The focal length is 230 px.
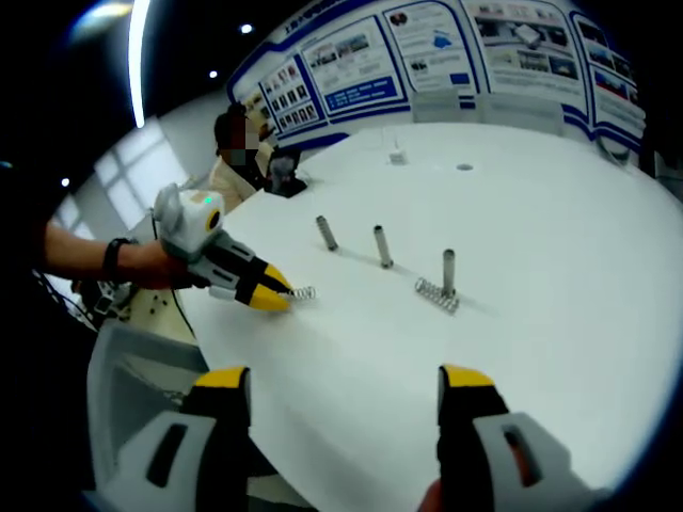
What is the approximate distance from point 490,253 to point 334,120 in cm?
291.6

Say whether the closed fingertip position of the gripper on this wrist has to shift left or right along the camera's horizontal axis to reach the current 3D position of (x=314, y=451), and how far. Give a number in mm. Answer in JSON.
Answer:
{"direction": "left", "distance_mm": 31}

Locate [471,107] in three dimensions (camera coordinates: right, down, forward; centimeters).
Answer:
(113.0, -140.9, 140.3)

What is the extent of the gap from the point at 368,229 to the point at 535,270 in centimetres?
25.4

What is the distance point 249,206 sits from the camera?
0.687 metres

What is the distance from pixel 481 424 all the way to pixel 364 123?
2.824m

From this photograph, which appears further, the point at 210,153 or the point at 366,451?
the point at 210,153

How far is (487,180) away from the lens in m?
0.358

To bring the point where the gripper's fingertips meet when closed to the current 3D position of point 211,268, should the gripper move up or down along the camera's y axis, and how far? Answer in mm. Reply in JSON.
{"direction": "up", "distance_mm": 57}

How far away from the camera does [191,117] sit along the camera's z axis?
2.869 metres

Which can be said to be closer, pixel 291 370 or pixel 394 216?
pixel 291 370

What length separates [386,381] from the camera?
177 mm

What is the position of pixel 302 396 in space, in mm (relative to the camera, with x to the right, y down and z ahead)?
(-41, 128, 188)

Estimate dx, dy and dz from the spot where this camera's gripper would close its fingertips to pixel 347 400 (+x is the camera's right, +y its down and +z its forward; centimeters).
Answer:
(-0.2, 6.0, 4.9)

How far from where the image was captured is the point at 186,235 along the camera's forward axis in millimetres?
185

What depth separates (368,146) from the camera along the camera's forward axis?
0.768 meters

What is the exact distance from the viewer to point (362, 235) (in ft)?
1.145

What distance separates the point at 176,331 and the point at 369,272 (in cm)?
214.3

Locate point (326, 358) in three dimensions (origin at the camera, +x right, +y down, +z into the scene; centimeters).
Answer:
(-1.9, 9.6, 21.3)

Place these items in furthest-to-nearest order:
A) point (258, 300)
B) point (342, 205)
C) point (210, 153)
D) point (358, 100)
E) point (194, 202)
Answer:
point (210, 153)
point (358, 100)
point (342, 205)
point (258, 300)
point (194, 202)

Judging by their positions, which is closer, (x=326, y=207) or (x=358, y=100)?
(x=326, y=207)

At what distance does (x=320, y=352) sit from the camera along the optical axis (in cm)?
22.1

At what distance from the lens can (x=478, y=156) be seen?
1.484 ft

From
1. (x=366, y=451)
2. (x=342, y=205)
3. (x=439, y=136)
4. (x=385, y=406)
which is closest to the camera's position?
(x=366, y=451)

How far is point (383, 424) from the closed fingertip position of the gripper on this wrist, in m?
0.079

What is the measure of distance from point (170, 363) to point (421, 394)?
325 millimetres

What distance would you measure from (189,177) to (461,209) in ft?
15.143
